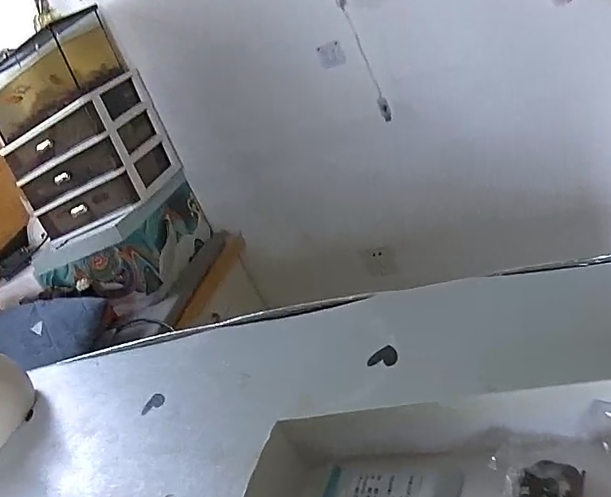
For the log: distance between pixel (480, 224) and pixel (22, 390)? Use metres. 1.05 m
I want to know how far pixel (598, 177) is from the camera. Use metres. 1.21 m
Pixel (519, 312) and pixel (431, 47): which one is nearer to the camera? pixel (519, 312)
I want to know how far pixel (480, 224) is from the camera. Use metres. 1.37 m
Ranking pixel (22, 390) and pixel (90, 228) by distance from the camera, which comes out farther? pixel (90, 228)
